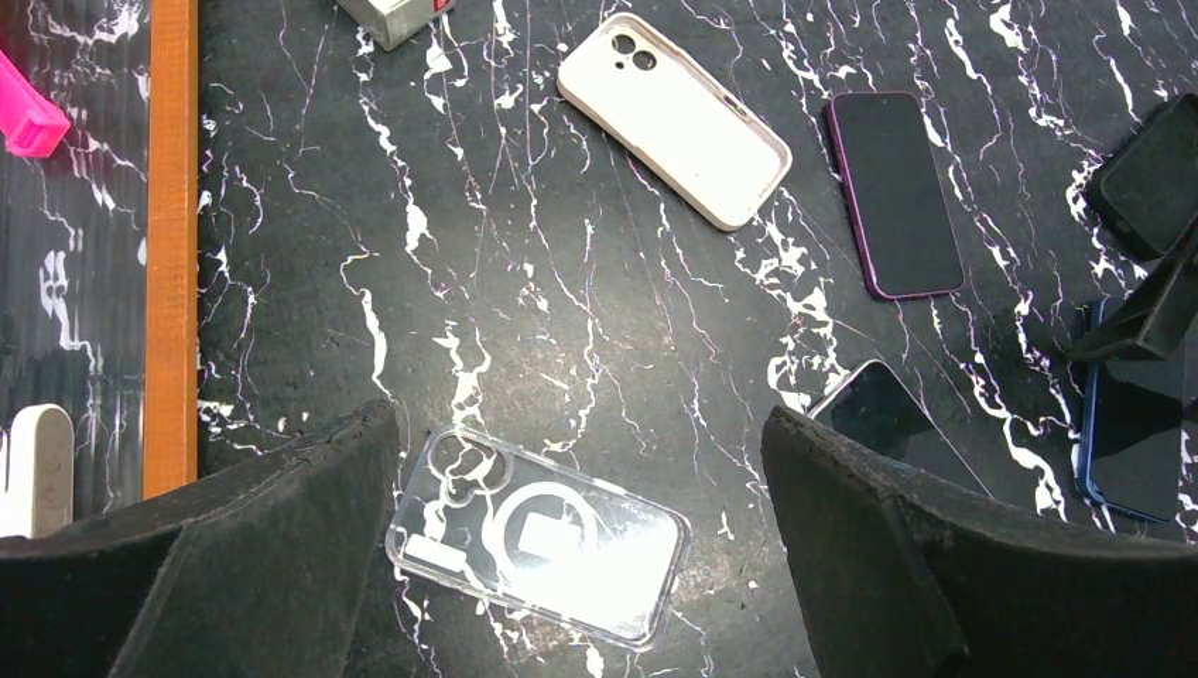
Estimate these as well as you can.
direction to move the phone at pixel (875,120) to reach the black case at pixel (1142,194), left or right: right
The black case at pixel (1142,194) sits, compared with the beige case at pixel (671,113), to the right in the photo.
